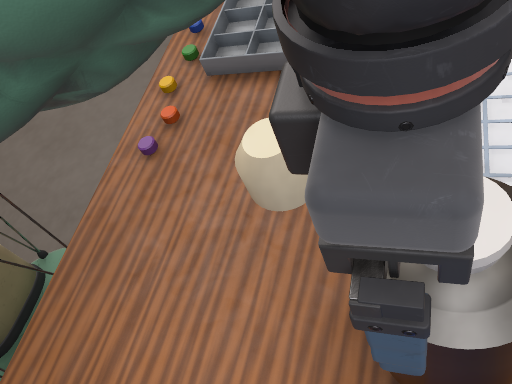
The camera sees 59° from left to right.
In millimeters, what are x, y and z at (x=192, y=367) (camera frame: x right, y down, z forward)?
(-86, 237, 615)

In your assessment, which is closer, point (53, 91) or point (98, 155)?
point (53, 91)

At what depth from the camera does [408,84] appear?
111 millimetres

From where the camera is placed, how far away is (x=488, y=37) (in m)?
0.105

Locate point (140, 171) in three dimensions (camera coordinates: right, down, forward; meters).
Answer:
(-0.220, -0.039, 0.866)

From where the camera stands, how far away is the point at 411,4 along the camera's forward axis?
0.092 metres

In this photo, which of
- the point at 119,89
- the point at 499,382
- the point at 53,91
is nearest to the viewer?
the point at 53,91

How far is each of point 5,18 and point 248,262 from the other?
2.077ft

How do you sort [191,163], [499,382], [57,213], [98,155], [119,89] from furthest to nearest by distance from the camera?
[119,89]
[98,155]
[57,213]
[191,163]
[499,382]

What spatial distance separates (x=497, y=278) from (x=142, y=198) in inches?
24.67

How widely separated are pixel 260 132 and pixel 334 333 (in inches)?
11.10

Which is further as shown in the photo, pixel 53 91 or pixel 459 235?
pixel 459 235

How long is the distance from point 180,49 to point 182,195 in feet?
1.418

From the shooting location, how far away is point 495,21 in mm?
103

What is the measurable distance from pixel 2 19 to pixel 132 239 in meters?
0.742

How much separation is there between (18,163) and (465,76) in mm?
2404

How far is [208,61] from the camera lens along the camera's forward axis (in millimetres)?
937

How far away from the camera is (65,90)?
0.091 m

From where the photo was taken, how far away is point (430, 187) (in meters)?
0.118

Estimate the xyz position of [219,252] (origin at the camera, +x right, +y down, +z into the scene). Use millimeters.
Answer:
(-57, 94, 708)

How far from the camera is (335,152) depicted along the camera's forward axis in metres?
0.133

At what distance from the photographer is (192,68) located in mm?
1006
